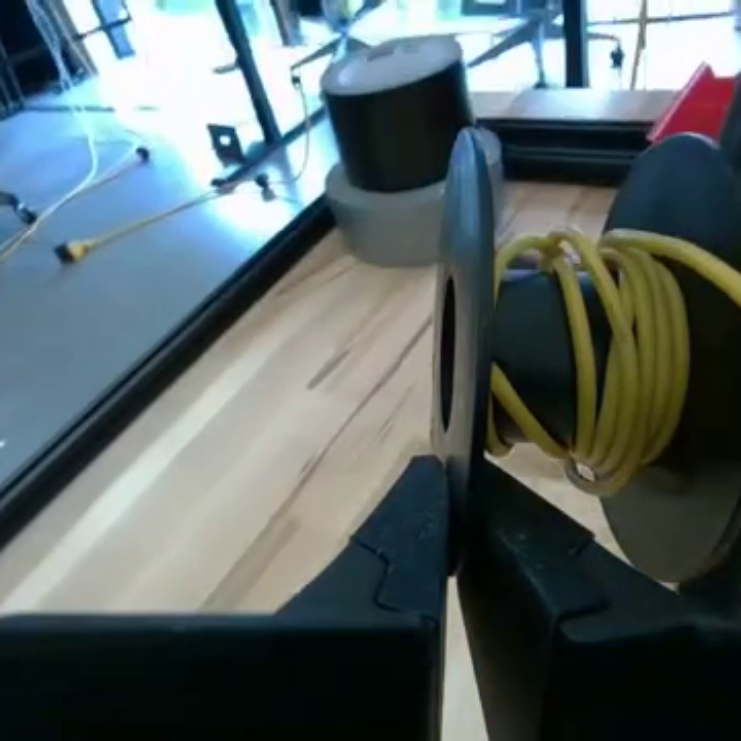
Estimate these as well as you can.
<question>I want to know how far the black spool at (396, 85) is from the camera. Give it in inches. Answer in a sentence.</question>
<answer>In this image, the depth of the black spool at (396, 85) is roughly 16.8 inches.</answer>
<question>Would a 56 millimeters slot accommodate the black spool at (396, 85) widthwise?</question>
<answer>no</answer>
